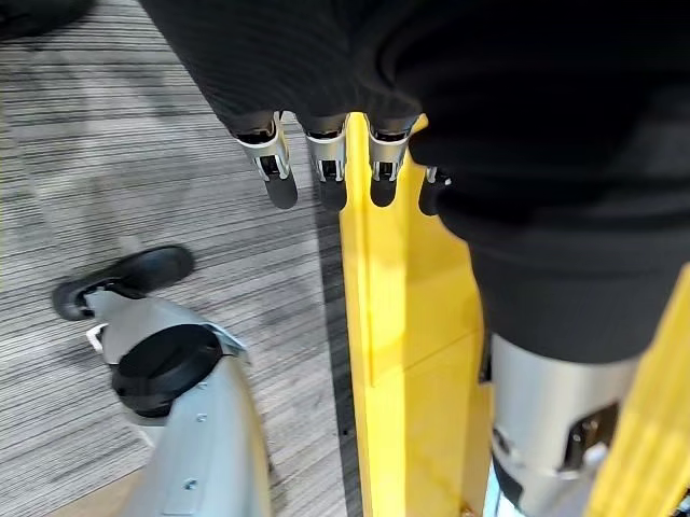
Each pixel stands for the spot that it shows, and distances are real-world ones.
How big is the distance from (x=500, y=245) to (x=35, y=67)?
0.607 meters

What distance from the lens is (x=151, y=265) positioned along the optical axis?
51.0cm

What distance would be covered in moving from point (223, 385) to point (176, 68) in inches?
19.07

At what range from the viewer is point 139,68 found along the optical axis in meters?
0.467

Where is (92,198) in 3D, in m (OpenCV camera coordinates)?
(-0.360, -0.110, 0.471)

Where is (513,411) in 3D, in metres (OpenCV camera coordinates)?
(0.033, 0.027, 0.070)

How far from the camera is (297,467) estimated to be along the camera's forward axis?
78.3 centimetres

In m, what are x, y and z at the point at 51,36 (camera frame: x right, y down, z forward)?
(-0.374, -0.301, 0.415)

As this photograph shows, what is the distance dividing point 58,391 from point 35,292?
6.12 inches

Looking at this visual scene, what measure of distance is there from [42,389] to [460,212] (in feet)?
2.174

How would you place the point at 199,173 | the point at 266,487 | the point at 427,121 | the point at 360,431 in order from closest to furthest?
the point at 427,121 → the point at 266,487 → the point at 199,173 → the point at 360,431

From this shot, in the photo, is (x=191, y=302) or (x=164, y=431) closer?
(x=164, y=431)

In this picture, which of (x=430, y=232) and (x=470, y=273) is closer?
(x=430, y=232)

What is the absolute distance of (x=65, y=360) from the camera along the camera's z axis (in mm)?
499

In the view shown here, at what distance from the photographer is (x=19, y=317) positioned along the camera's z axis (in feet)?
1.509

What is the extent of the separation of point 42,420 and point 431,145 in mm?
690

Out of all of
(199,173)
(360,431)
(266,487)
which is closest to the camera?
(266,487)

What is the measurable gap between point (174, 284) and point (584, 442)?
23.02 inches

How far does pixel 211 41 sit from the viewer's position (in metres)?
0.066

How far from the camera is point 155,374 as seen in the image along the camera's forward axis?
0.738 feet

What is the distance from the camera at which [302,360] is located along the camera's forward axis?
71.9 centimetres

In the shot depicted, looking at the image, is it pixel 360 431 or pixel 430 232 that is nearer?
pixel 430 232

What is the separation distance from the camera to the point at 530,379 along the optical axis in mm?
64
